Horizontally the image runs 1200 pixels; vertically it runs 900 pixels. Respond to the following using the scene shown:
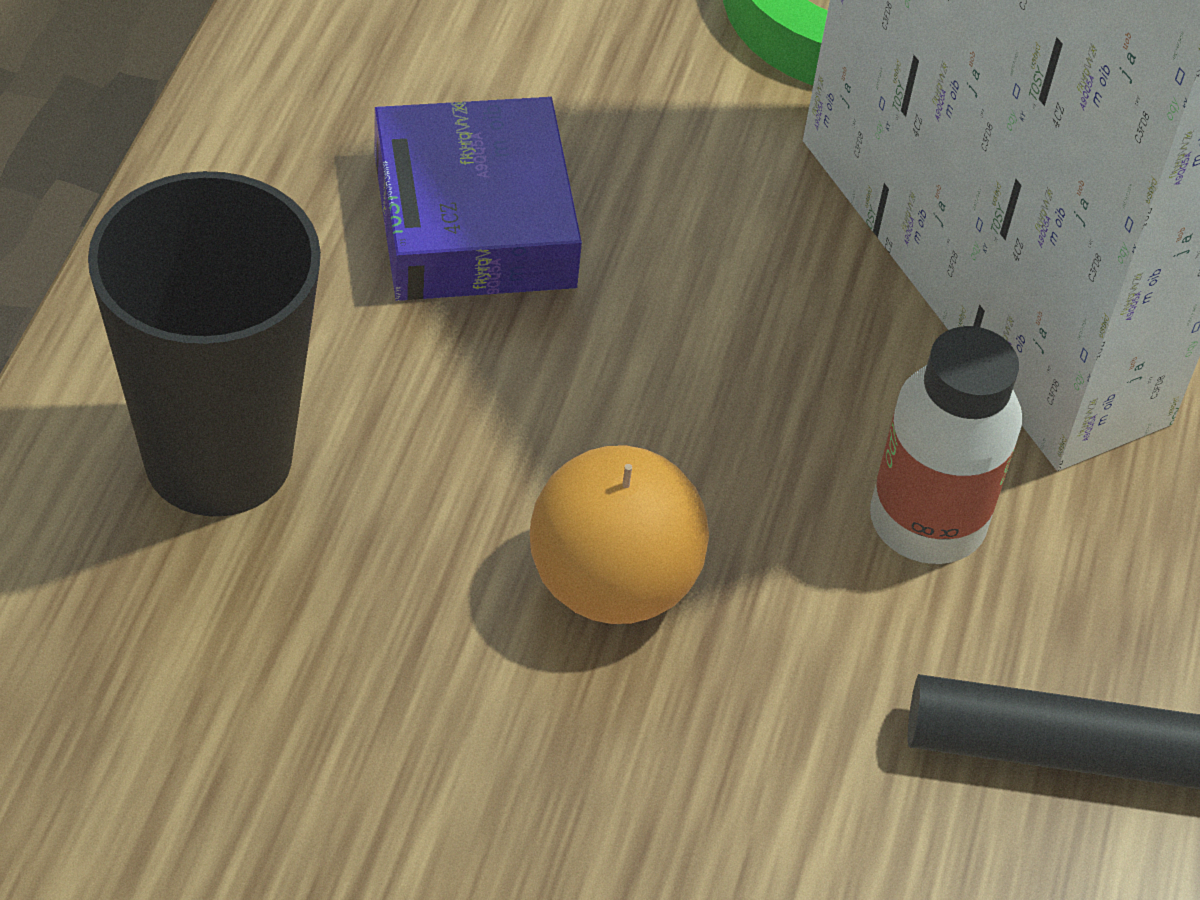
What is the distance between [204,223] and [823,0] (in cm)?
33.8

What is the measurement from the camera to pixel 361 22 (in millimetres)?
1082

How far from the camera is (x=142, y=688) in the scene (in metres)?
0.879

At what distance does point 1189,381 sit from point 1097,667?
0.393 feet

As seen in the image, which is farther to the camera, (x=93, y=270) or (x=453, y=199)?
(x=453, y=199)

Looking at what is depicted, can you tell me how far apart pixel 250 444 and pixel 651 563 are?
0.143 m

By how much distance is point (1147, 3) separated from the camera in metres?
0.815

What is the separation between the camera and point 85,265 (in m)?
0.990

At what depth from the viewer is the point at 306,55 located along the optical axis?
3.503ft

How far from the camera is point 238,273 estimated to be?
0.905 meters

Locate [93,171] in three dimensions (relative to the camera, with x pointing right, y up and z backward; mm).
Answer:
(-437, 240, -2263)

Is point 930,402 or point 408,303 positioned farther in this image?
point 408,303

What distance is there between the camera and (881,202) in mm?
1015

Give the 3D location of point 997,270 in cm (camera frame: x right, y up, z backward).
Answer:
(14.4, 6.5, -95.3)

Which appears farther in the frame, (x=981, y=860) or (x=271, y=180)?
(x=271, y=180)

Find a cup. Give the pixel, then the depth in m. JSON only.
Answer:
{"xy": [209, 285], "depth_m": 0.910}

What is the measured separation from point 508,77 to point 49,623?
12.34 inches

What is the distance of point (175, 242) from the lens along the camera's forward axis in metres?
0.892
